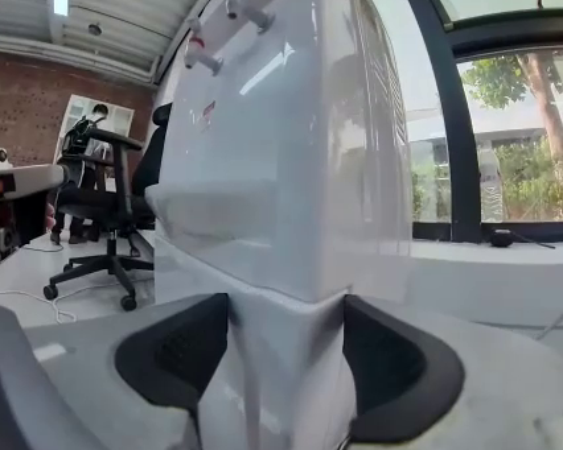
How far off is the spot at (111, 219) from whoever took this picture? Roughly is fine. It's roughly 75 cm from the lens.
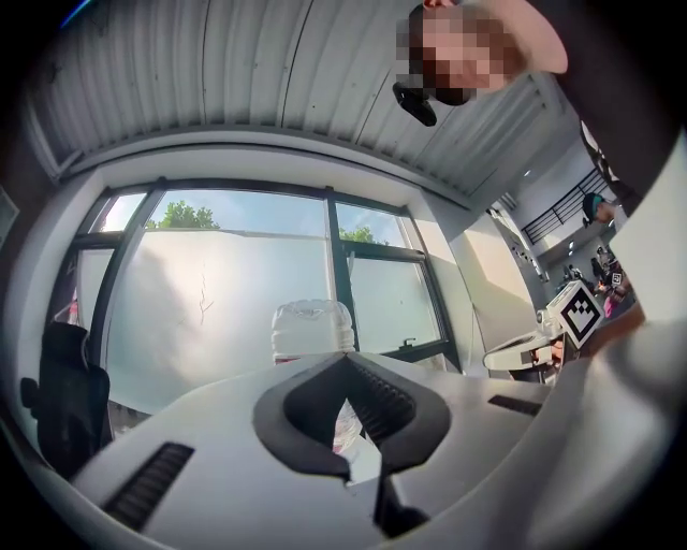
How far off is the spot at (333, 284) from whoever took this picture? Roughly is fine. It's roughly 106 cm from the lens.
